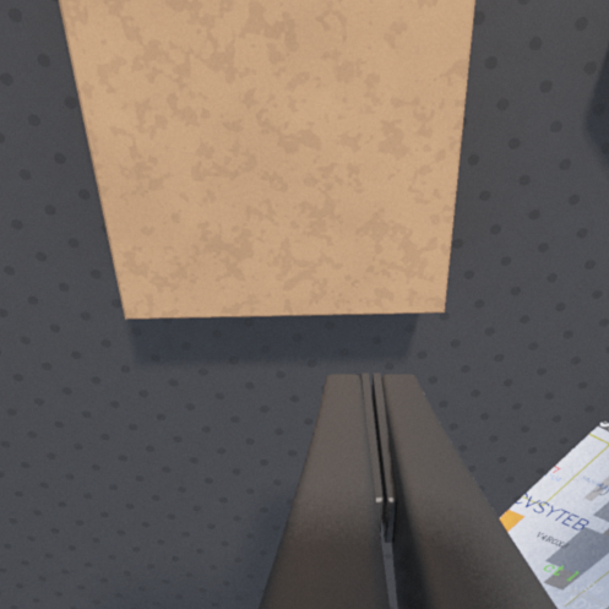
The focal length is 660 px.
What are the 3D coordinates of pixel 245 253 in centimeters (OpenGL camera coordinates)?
(-1.6, 1.4, -18.4)

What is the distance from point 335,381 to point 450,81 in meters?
0.081

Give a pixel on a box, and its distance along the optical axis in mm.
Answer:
(273, 131), 165 mm

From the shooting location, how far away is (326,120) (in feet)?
0.537

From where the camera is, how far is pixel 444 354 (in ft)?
0.766

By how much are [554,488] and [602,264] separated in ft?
0.341

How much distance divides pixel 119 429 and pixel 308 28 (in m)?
0.166

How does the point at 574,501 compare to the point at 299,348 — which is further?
the point at 574,501

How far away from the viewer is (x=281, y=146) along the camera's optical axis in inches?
6.59

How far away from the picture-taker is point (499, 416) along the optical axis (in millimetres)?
248

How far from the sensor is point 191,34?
15.4 centimetres

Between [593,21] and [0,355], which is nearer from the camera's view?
[593,21]

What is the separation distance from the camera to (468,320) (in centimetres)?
22.6

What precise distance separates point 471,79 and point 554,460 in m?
0.155

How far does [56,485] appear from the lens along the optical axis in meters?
0.270

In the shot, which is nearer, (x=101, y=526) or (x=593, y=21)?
(x=593, y=21)

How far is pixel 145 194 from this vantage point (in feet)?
0.573

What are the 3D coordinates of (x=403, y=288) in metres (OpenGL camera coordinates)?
(0.028, 0.005, -0.189)
